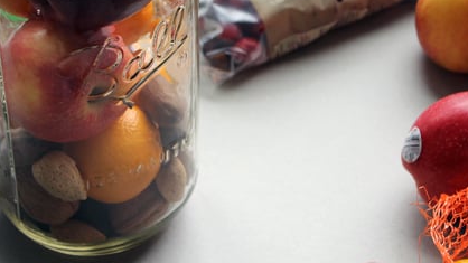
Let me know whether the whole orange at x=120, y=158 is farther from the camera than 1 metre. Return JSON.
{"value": false}
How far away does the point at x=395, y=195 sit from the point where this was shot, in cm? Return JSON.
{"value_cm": 78.1}
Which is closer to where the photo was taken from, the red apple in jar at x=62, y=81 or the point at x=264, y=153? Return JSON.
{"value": "red apple in jar at x=62, y=81"}
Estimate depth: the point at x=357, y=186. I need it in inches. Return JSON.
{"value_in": 31.0}
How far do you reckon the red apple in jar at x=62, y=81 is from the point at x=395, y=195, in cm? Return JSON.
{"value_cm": 22.7}
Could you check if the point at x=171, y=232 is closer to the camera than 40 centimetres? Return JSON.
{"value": false}
